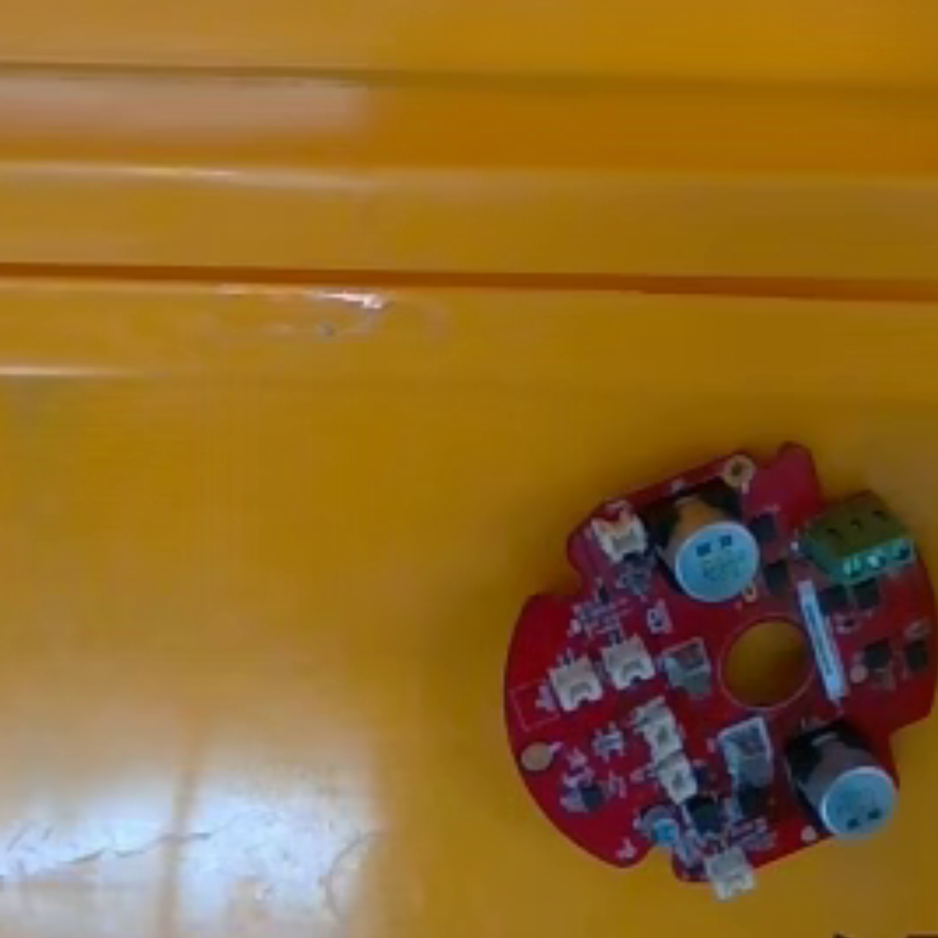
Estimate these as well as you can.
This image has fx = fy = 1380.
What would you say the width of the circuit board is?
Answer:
9.0 cm.
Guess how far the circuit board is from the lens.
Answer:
27.1 cm.
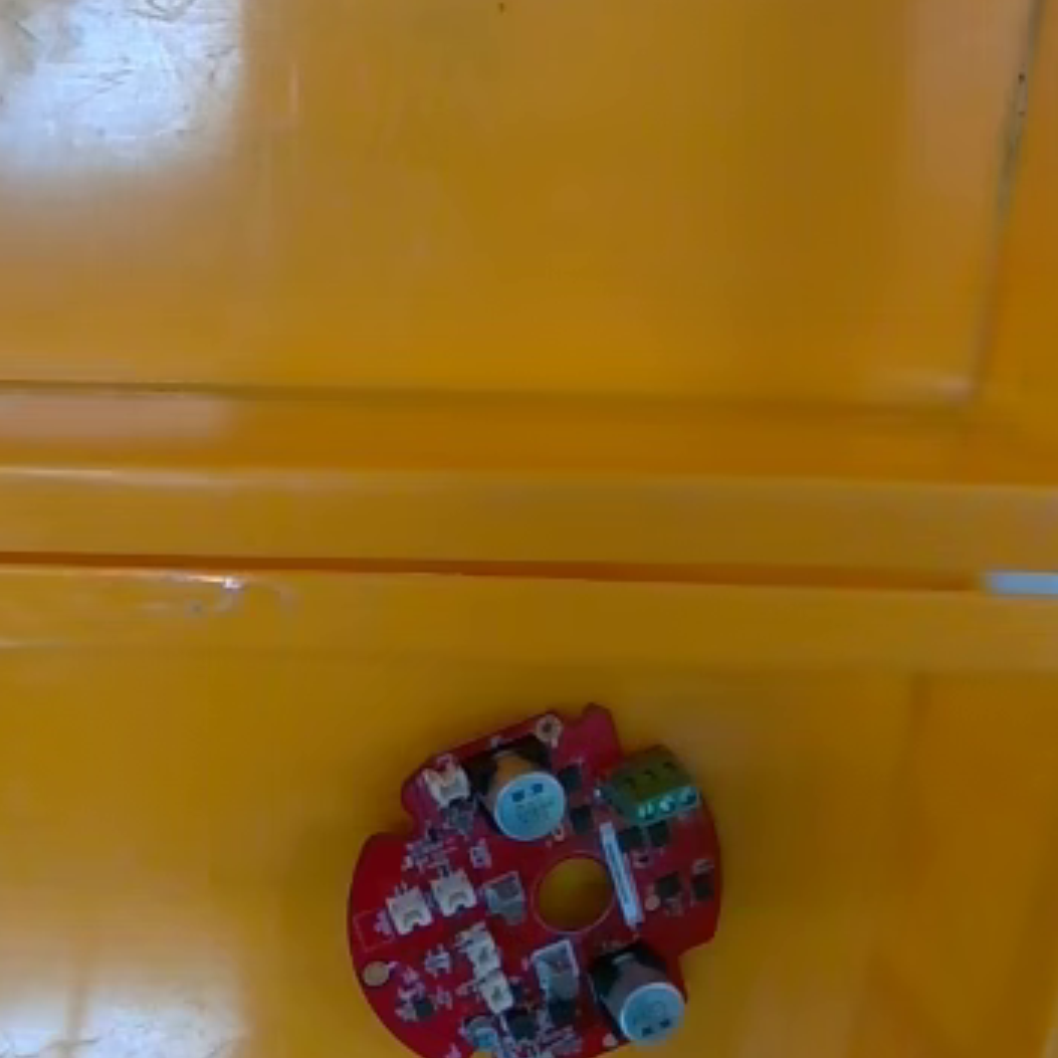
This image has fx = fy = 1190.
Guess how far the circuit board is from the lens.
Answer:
27.2 cm.
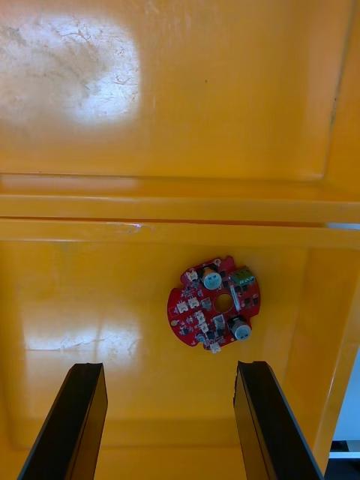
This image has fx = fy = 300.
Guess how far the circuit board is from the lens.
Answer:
27.1 cm.
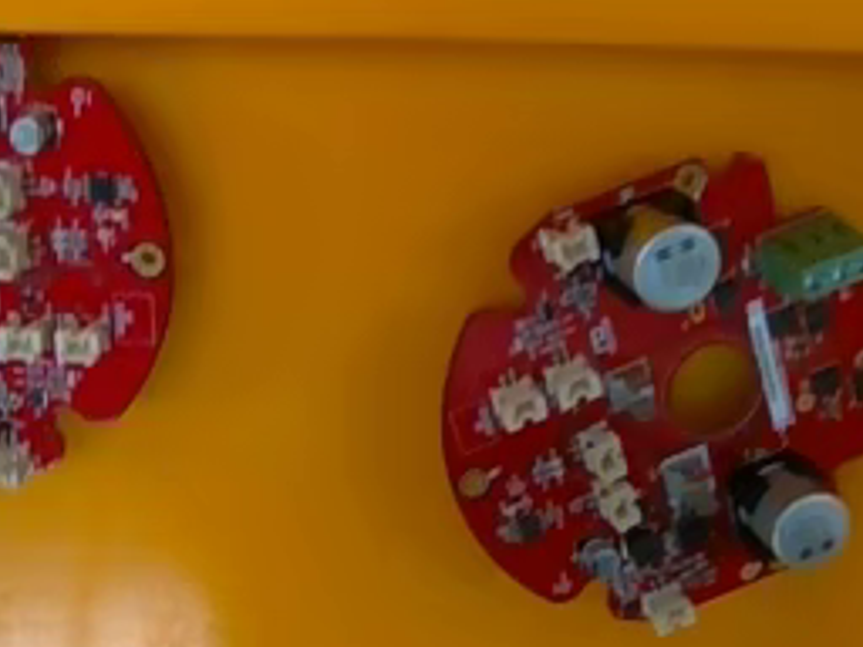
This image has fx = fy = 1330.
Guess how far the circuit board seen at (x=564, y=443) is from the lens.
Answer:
25.1 cm.
